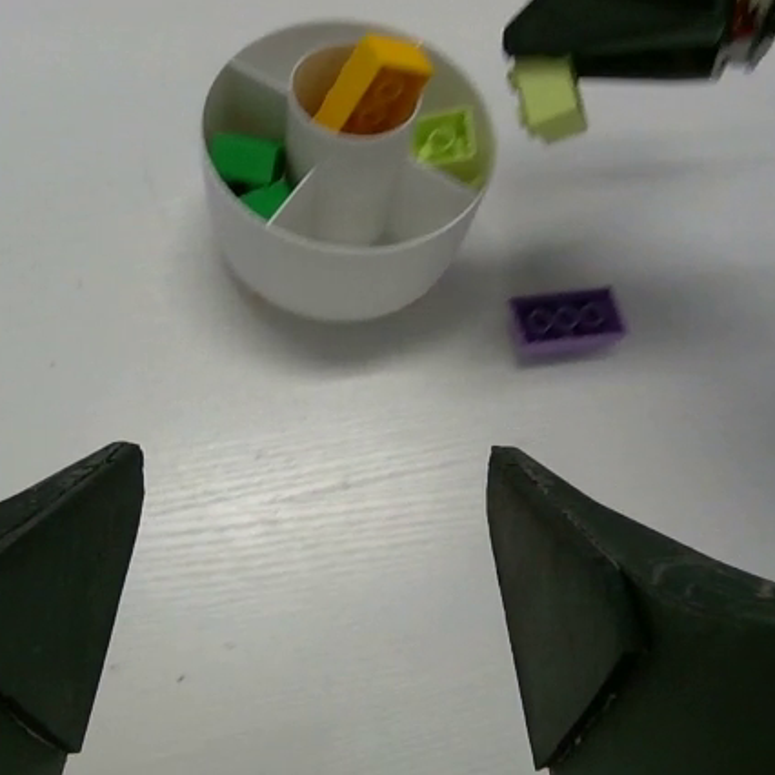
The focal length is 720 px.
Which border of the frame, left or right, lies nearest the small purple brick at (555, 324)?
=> right
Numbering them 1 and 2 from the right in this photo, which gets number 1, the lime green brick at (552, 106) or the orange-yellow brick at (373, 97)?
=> the lime green brick
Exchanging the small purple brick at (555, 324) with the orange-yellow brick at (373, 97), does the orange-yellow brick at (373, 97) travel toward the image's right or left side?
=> right
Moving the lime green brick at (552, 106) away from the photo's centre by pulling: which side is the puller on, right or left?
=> right
